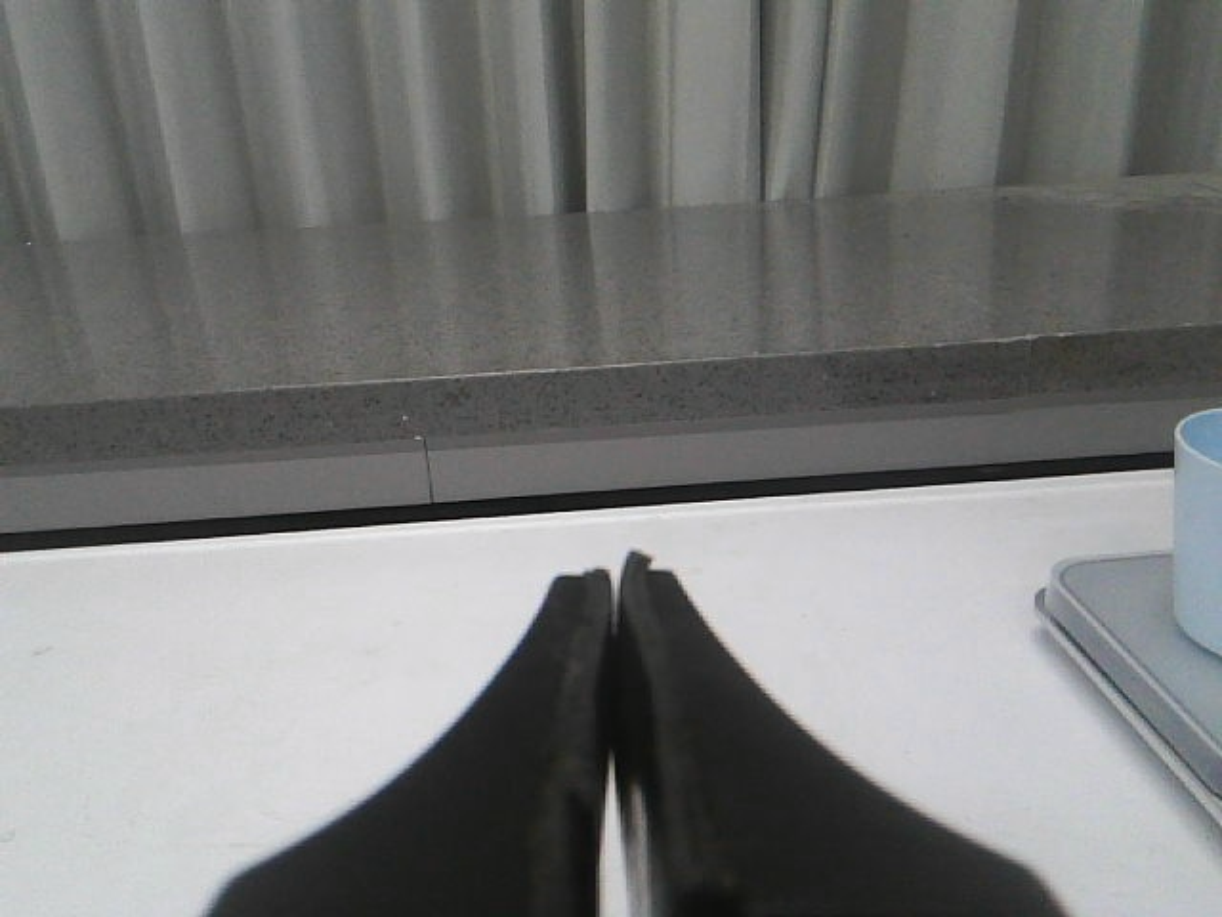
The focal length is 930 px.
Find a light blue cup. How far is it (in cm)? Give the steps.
Position in the image: (1194, 616)
Opposite edges: (1197, 413), (1197, 640)
Apparent size = 640 - 413 = 227 px
True size: about 8.9 cm
Depth = focal length * true size / apparent size = 930 * 8.9 / 227 = 36.5 cm
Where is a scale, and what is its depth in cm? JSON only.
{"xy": [1104, 606], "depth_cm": 40.2}
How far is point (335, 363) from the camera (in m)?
0.601
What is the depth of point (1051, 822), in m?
0.341
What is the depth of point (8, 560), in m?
0.576
